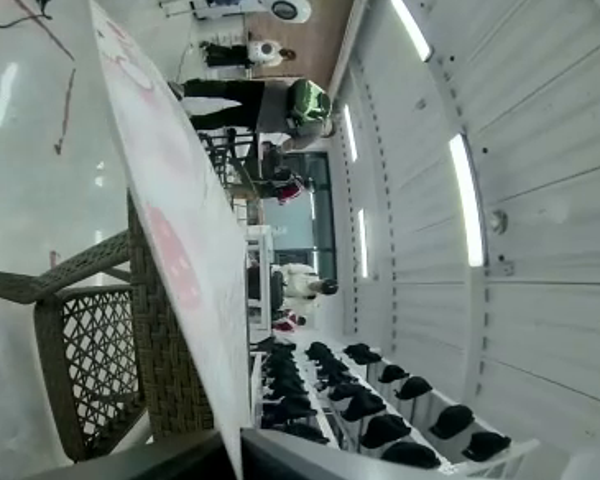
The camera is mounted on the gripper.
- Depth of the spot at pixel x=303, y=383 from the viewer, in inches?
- 59.7 inches
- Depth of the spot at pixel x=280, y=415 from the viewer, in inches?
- 40.5 inches
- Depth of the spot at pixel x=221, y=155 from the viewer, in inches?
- 123.7 inches
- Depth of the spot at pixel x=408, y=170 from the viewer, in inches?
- 146.6 inches
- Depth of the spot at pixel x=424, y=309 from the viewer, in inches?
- 125.9 inches
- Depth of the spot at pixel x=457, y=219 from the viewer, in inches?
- 109.2 inches
